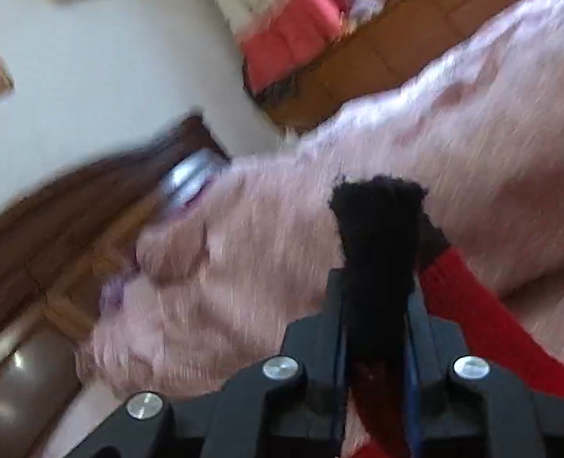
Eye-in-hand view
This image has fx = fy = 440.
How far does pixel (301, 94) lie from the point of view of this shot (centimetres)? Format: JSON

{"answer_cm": 229.0}

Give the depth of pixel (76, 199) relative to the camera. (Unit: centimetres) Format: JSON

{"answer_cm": 152.5}

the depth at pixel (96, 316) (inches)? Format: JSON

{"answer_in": 50.8}

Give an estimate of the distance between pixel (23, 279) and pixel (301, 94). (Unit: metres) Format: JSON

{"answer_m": 1.666}

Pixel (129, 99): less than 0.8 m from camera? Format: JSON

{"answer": false}

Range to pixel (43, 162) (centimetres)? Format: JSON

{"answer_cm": 150.6}

